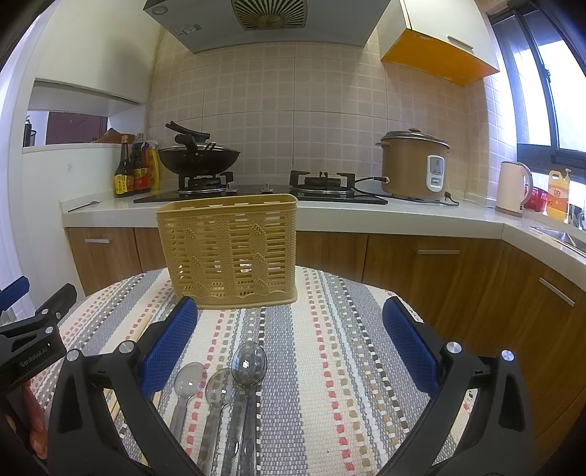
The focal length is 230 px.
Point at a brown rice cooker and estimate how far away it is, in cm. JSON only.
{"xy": [414, 157], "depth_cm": 64.8}
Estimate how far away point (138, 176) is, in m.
0.835
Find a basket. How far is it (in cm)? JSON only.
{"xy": [229, 250], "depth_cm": 27.7}
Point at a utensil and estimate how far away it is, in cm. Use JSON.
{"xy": [190, 380], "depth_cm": 18.0}
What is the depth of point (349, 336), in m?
0.248
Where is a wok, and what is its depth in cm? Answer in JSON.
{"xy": [192, 157], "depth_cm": 62.2}
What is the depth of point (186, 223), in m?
0.259
